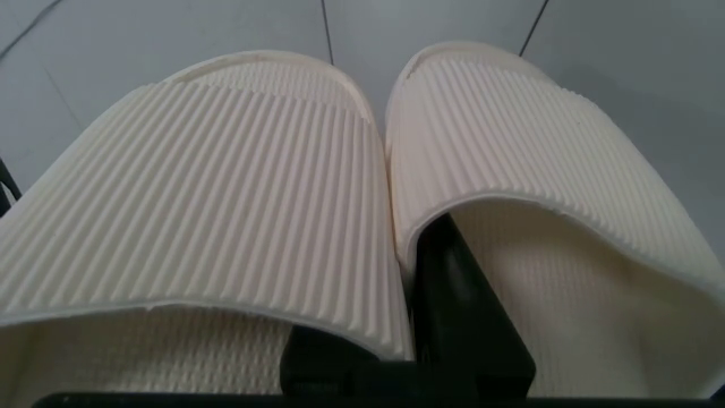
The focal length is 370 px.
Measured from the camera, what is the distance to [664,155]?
0.720 ft

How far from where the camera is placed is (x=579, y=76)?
0.237 metres

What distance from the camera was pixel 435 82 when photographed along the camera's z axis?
12.5cm

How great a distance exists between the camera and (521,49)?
0.267 m

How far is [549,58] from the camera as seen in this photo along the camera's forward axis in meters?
0.249

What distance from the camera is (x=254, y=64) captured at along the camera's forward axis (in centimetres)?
14.0

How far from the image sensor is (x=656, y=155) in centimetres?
22.4

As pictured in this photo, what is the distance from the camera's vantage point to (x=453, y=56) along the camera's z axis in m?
0.150
